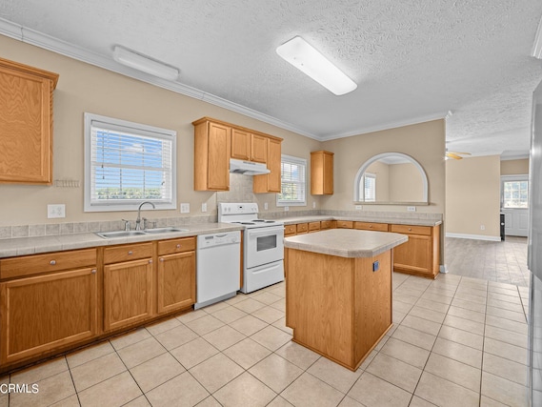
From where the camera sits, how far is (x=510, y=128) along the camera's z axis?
5415mm

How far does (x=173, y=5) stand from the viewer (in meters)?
1.94

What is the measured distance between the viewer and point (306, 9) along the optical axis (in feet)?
6.66

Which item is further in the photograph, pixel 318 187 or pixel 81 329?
pixel 318 187

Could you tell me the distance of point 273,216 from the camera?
4.81 metres

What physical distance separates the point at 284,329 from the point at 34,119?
2.86m

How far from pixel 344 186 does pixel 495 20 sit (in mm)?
3687

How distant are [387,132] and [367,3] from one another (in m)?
3.47

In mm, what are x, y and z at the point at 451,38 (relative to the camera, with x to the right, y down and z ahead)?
(1649, -1518, 2461)

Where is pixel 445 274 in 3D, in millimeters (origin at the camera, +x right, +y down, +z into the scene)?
(2929, 1193, 4510)

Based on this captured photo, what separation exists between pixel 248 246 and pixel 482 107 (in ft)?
13.9

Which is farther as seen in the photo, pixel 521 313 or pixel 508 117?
pixel 508 117

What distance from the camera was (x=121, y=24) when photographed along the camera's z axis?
6.96 ft

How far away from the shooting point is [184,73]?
300 centimetres

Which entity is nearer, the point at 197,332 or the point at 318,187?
the point at 197,332

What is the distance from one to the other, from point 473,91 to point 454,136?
9.16 ft

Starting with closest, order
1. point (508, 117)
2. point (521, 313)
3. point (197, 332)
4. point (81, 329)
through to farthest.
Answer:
1. point (81, 329)
2. point (197, 332)
3. point (521, 313)
4. point (508, 117)

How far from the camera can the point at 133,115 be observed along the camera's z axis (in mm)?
2884

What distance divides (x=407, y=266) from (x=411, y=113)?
8.45ft

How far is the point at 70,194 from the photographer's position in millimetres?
2425

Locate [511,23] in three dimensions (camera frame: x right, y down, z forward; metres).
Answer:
(2.01, -1.51, 2.26)

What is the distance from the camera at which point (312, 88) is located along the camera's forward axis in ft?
11.4

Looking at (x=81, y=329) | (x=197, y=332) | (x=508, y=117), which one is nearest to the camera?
(x=81, y=329)
